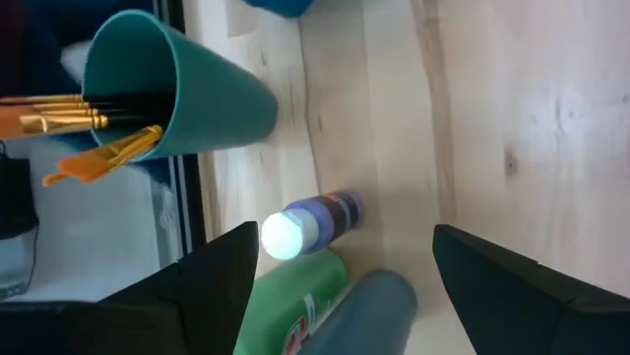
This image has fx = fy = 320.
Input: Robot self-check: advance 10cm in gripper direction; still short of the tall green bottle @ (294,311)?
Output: no
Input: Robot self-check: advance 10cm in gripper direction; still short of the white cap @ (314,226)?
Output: no
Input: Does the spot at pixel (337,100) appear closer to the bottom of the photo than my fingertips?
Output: no
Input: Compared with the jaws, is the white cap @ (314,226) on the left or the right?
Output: left
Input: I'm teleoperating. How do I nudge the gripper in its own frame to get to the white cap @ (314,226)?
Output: left 1.2cm / down 3.2cm / forward 6.7cm
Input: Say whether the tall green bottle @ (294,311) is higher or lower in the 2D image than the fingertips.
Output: lower
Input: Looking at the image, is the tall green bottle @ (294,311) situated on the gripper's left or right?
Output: left
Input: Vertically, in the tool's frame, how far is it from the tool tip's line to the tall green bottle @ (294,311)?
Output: down 8.1cm
